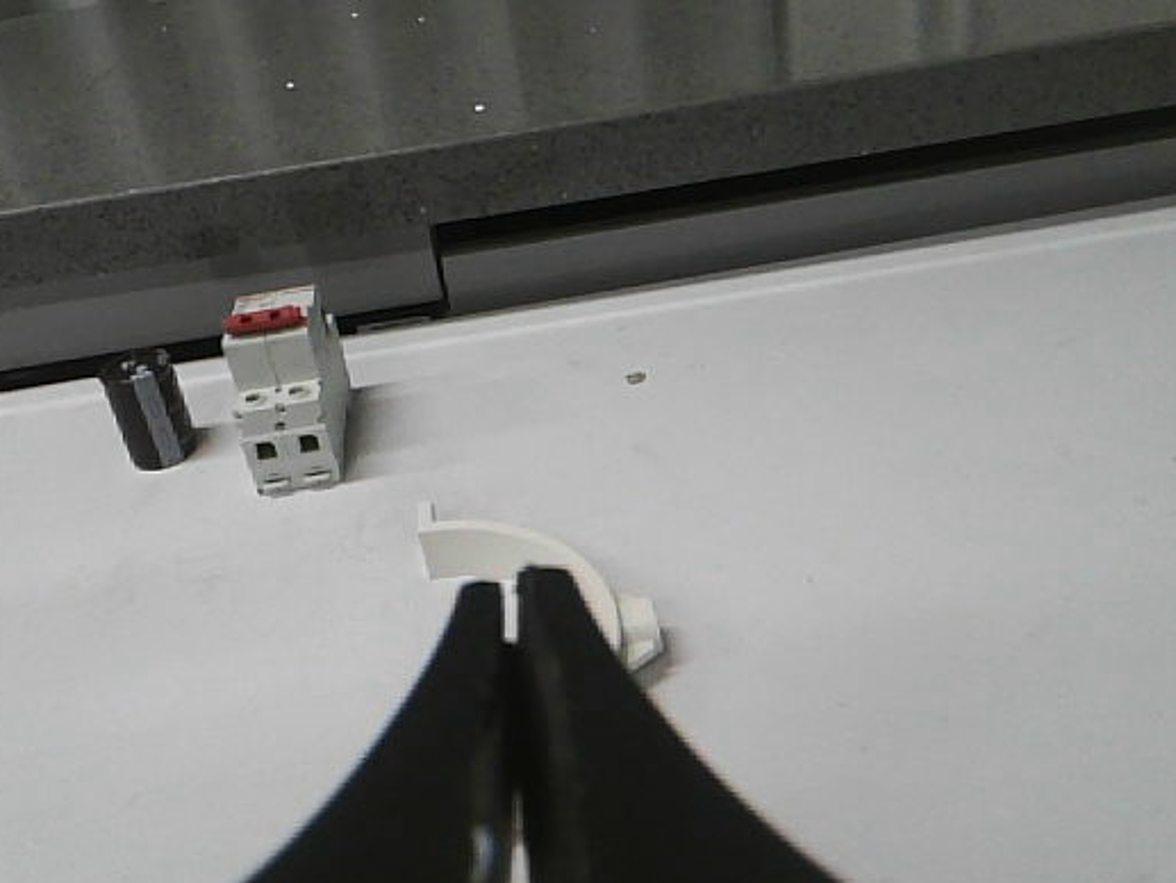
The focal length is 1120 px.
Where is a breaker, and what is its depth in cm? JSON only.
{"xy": [280, 342], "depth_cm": 44.6}
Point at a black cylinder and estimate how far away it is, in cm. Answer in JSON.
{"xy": [139, 381], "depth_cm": 47.5}
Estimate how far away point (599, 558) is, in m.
0.398
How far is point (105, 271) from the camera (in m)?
0.553
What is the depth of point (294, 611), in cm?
39.9
